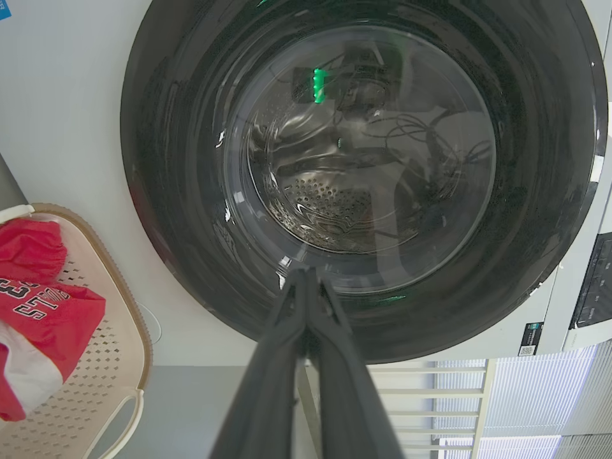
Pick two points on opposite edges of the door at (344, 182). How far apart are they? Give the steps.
True size ≈ 44.9 cm
Endpoints: (128, 182), (597, 182)
Size in the image = 597 − 128 = 469 px
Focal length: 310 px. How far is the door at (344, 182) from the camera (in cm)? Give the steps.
Depth = focal length × true size ÷ size in the image = 310 × 44.9 ÷ 469 = 29.7 cm
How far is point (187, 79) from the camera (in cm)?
27.4
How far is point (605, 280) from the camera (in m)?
0.36
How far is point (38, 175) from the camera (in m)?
0.37
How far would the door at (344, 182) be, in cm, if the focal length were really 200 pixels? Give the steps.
Depth = focal length × true size ÷ size in the image = 200 × 44.9 ÷ 469 = 19.1 cm
